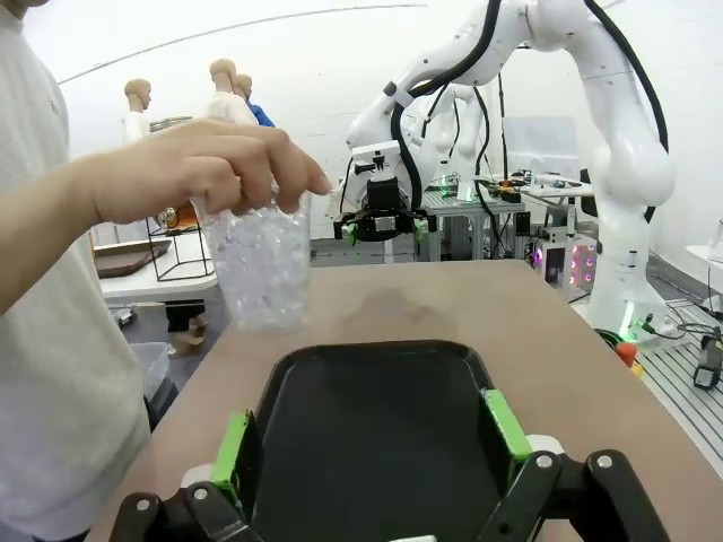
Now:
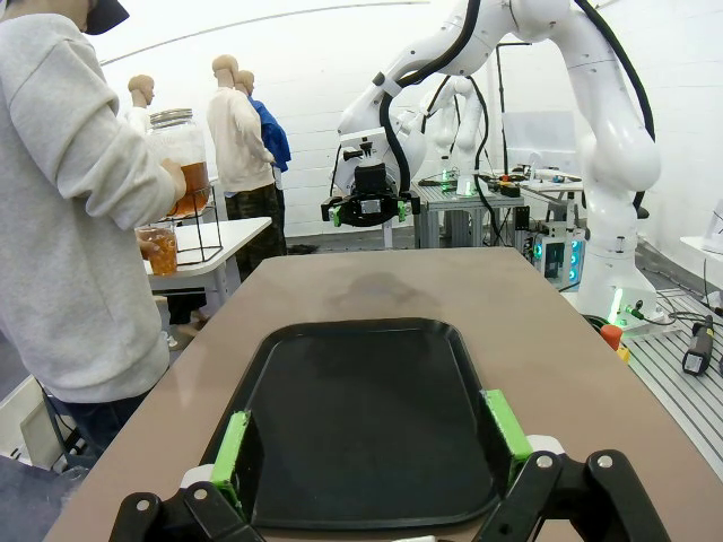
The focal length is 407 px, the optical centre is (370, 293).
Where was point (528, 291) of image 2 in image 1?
[542, 308]
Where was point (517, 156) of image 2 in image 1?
[518, 161]
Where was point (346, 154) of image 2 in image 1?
[357, 167]
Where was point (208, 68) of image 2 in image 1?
[205, 71]
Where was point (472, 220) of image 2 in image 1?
[473, 226]
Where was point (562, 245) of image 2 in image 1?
[562, 250]
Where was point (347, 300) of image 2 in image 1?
[360, 319]
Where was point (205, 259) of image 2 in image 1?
[207, 272]
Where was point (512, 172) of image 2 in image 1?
[511, 176]
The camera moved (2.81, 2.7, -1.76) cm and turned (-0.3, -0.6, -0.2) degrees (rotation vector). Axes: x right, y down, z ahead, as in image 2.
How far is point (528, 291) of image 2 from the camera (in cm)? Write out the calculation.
In image 1: (542, 308)
Lens distortion: too large to triangulate
Estimated depth ≈ 67.7 cm
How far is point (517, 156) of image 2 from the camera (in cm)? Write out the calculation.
In image 1: (518, 161)
Lens distortion: too large to triangulate
Estimated depth ≈ 252.1 cm
